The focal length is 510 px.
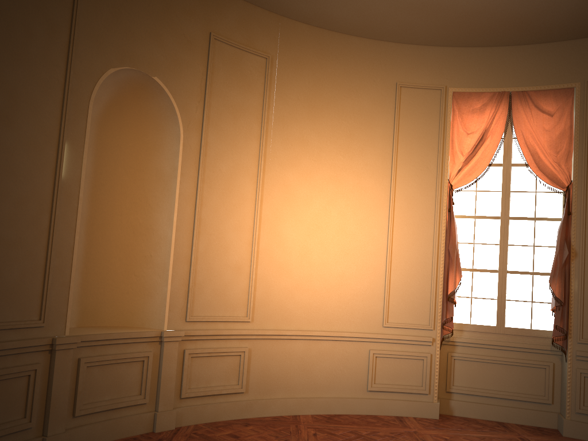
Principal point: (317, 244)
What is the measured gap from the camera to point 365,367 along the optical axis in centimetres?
566

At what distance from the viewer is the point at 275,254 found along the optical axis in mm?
5391

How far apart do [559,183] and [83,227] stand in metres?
4.81

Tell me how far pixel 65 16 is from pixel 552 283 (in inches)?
201

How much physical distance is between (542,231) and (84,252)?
4.78 meters

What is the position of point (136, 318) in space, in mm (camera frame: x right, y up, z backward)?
(-1682, -696, -4728)

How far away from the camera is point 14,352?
345cm

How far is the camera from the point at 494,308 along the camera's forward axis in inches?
230

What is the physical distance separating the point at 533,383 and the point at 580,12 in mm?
3900

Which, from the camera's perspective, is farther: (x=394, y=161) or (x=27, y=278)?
(x=394, y=161)

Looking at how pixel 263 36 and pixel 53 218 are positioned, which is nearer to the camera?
pixel 53 218

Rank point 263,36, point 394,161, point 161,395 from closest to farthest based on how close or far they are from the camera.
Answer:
point 161,395 → point 263,36 → point 394,161

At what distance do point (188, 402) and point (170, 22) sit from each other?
11.6ft

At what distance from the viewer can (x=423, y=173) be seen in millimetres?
5862

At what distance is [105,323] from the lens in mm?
4645

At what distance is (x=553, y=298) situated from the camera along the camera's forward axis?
5.45m

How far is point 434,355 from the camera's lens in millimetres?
5702

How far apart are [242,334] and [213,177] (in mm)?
1590

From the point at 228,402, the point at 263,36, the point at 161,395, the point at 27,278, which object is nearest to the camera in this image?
the point at 27,278

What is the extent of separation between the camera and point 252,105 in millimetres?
5297

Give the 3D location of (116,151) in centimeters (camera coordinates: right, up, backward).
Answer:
(-186, 86, -473)

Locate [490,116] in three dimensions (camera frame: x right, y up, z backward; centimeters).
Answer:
(198, 146, -583)

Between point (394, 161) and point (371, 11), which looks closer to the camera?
point (371, 11)
